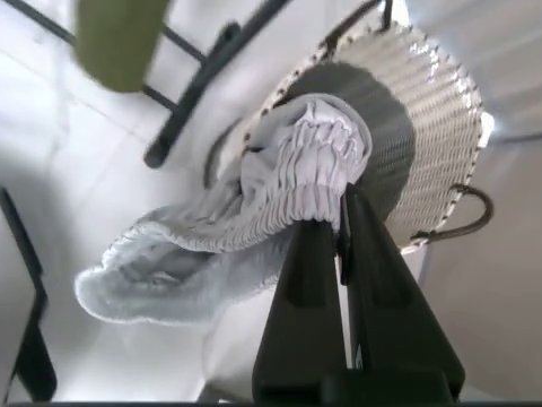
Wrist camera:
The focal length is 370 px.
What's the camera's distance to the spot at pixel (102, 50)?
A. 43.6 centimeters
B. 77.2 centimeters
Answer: A. 43.6 centimeters
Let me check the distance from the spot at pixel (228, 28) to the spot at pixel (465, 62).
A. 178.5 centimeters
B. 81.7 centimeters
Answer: B. 81.7 centimeters
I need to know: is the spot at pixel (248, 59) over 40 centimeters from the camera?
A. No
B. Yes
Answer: B. Yes
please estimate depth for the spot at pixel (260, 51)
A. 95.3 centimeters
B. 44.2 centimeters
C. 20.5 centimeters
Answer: A. 95.3 centimeters
